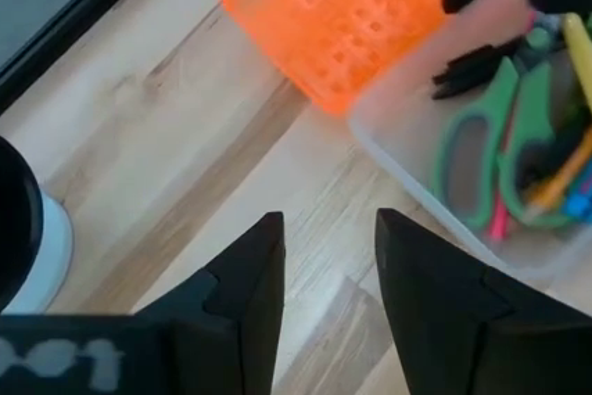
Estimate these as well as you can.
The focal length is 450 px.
From the fingertips, the distance to the green-handled scissors comes to 0.18 meters.
From the fingertips, the distance to the orange pencil comes to 0.16 meters.
